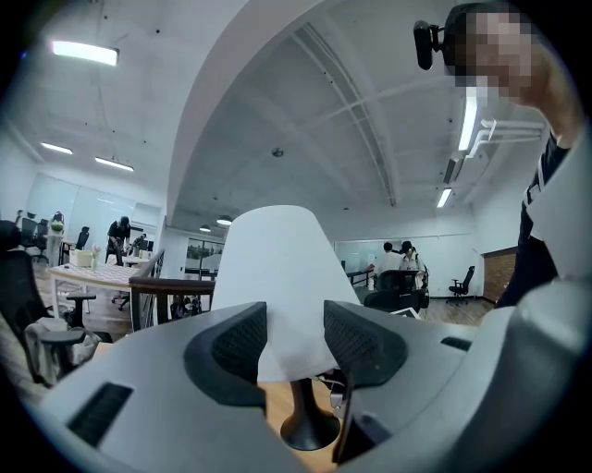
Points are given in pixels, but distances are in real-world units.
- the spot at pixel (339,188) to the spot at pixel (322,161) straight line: 1.518 metres
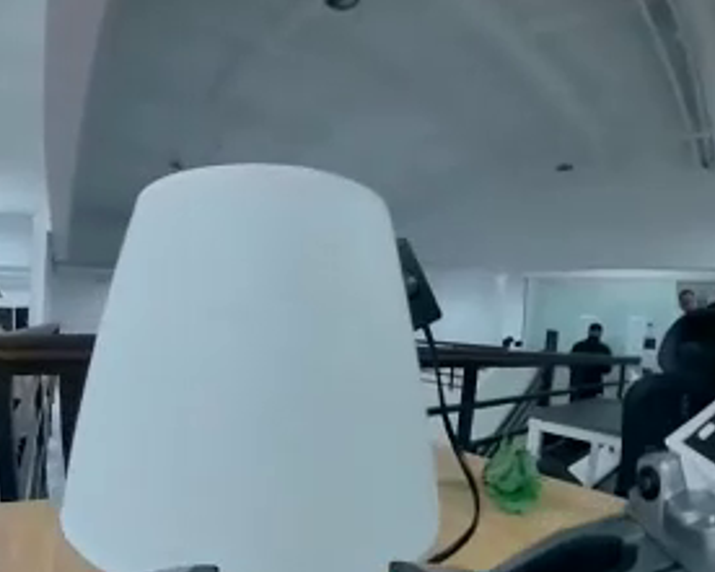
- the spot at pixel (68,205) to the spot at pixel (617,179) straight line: 6.736 metres
